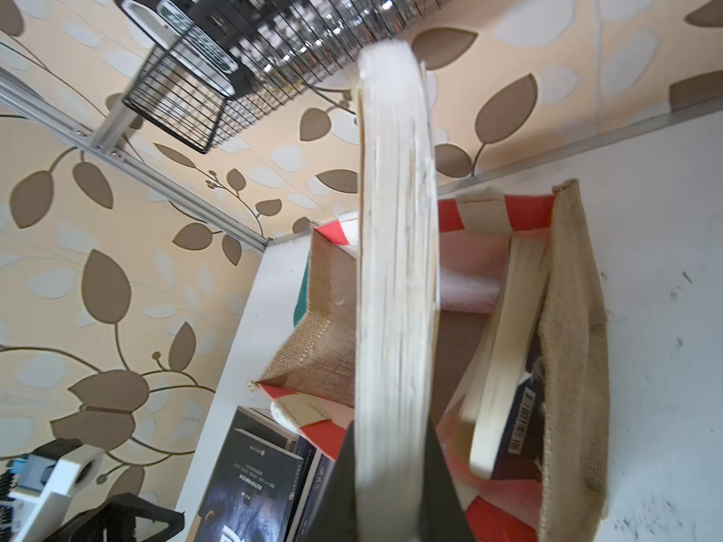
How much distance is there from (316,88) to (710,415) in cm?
58.3

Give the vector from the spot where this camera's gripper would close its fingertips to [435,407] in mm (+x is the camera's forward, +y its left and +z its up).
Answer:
(250, -80, -96)

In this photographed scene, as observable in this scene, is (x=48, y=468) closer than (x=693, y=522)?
No

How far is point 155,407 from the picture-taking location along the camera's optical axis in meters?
0.754

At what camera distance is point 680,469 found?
0.819 feet

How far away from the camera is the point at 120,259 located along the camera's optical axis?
2.390ft

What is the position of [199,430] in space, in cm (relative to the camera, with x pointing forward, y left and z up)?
(81.9, 41.2, -38.2)

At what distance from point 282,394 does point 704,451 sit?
37.1 centimetres

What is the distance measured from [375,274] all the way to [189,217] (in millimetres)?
920

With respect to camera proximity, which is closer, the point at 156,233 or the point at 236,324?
the point at 156,233

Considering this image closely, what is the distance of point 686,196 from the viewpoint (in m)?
0.318

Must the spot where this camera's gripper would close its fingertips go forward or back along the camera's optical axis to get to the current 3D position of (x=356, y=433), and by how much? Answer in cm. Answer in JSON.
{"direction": "back", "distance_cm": 3.0}

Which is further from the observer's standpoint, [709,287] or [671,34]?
[671,34]

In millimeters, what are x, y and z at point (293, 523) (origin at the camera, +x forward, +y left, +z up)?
(395, 84, -297)

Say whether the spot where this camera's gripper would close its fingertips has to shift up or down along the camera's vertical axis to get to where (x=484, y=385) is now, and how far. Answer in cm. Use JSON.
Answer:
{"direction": "down", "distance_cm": 1.9}

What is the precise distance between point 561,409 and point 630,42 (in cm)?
40.9

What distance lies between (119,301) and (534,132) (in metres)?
0.893

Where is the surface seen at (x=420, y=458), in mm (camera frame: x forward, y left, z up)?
(65, -13, -38)

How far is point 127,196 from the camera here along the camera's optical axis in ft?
2.458

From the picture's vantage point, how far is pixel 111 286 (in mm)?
713

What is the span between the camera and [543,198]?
0.582 feet

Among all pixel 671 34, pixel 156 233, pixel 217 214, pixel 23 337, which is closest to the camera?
pixel 671 34

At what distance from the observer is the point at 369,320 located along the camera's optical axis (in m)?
0.064

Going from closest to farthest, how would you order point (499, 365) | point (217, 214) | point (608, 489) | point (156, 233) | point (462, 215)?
point (499, 365), point (462, 215), point (608, 489), point (156, 233), point (217, 214)

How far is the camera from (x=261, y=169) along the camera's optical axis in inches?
26.55

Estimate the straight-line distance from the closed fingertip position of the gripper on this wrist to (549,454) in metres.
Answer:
0.099

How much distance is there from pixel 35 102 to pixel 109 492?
74.9 cm
